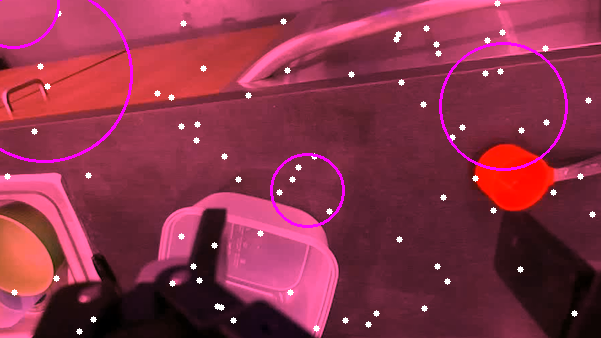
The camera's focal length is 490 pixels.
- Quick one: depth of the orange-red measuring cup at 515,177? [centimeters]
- Around 45.1 cm.
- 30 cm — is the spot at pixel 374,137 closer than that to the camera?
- no
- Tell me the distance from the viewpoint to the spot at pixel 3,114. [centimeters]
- Roughly 78.9 cm from the viewpoint.
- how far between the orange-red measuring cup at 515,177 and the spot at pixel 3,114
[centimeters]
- 76.5 cm or so.
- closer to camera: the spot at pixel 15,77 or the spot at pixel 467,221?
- The spot at pixel 467,221 is the nearer one.
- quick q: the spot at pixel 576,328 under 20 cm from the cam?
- yes
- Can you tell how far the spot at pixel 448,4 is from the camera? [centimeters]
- That's 50.4 cm.
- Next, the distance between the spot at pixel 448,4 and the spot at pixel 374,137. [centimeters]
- Just about 15.4 cm.
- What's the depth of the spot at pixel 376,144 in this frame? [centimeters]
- Close to 49.1 cm.
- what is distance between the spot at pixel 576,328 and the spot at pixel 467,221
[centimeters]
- About 43.4 cm apart.
